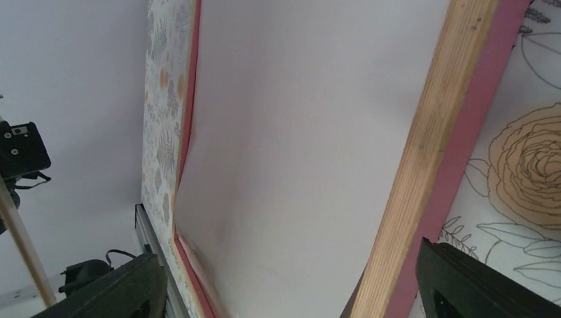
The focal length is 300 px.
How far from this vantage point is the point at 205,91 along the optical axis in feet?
1.217

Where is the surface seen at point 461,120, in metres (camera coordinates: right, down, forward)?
(0.062, -0.013, 0.101)

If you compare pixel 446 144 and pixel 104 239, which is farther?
pixel 104 239

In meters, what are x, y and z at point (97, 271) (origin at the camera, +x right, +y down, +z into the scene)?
(-0.346, 0.212, 0.565)

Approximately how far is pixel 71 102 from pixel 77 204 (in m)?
0.268

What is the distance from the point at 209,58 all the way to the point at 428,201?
1.032 feet

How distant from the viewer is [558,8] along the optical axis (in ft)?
0.301

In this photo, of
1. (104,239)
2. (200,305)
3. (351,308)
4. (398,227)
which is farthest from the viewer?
(104,239)

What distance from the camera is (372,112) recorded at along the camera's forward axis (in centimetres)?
15.3

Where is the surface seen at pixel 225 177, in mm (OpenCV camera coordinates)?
(-58, 20, 318)

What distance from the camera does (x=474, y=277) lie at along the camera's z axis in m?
0.067

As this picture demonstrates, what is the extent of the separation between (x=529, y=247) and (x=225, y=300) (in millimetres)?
289

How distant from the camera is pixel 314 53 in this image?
0.631ft

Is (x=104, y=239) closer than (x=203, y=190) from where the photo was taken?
No

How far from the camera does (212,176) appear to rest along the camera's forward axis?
0.351m

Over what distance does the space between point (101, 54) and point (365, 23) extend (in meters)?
0.773

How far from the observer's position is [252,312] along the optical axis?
0.266 m

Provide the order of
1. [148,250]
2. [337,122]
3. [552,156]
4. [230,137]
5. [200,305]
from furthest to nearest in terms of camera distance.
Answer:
[148,250] → [200,305] → [230,137] → [337,122] → [552,156]

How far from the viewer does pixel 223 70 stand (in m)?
0.321

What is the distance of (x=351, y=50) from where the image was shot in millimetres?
166

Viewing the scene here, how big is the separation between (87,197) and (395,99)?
0.884m

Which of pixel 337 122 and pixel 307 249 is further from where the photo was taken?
pixel 307 249

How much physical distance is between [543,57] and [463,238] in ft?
0.223
